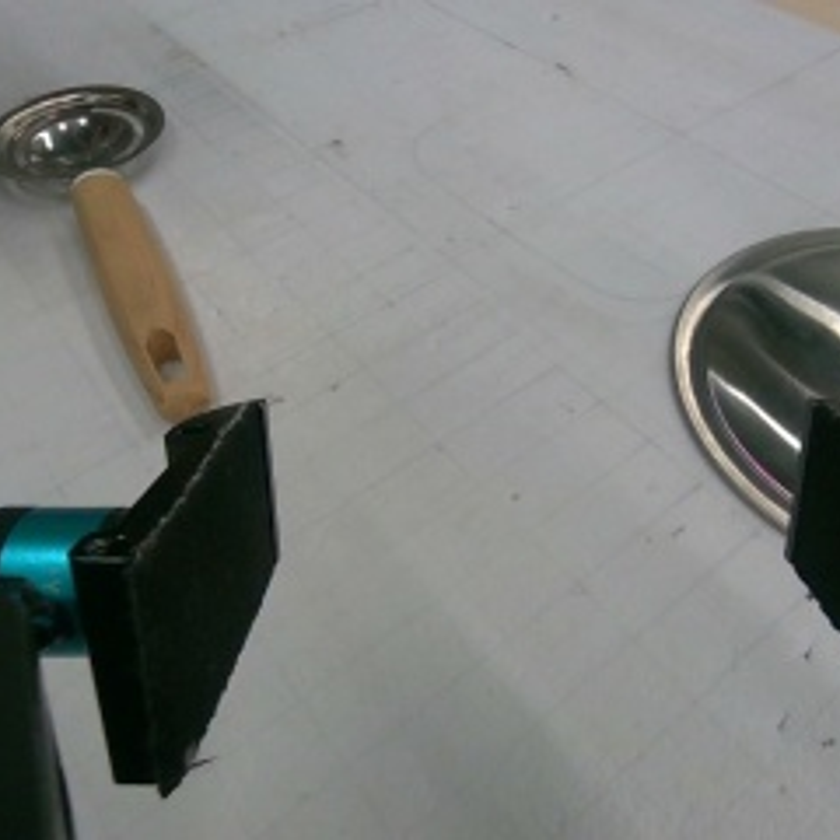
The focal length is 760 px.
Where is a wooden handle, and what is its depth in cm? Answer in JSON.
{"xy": [131, 267], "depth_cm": 25.3}
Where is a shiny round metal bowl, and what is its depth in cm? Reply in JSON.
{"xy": [75, 131], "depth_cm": 32.9}
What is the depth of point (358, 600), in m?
0.194
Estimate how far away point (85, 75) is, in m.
0.373
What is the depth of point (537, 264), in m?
0.272
